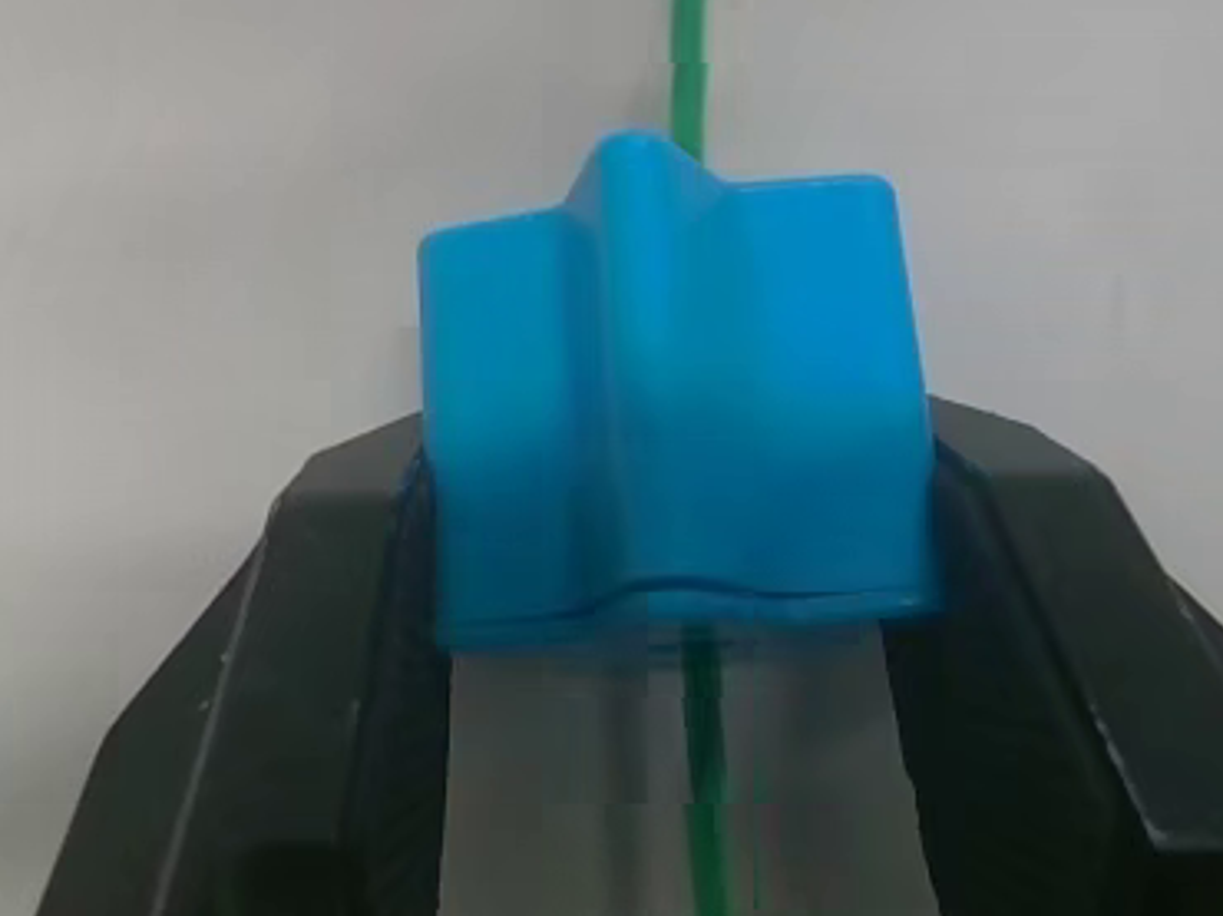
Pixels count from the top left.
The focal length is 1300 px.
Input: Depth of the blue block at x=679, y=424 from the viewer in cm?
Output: Somewhere near 7.6 cm.
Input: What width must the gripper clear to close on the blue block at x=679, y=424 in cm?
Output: Around 3.1 cm, I'd say.
